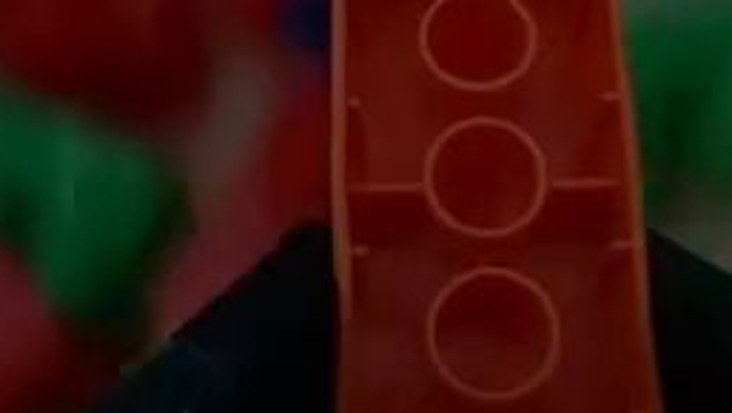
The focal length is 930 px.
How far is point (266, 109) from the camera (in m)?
0.228
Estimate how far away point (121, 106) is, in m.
0.229
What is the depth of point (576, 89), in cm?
10.0
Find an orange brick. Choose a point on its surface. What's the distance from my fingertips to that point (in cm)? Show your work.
Where the fingertips would meet: at (483, 263), depth ≈ 10.9 cm
Orange brick: at (491, 217), depth ≈ 9.6 cm
Ahead = object depth - fingertip depth = 9.6 - 10.9 = -1.3 cm
Right of the fingertips ≈ 0.0 cm
Down from the fingertips ≈ -0.7 cm
Total distance = sqrt(ahead^2 + right^2 + down^2) = sqrt((-1.3)^2 + 0.0^2 + (-0.7)^2) = 1.5 cm
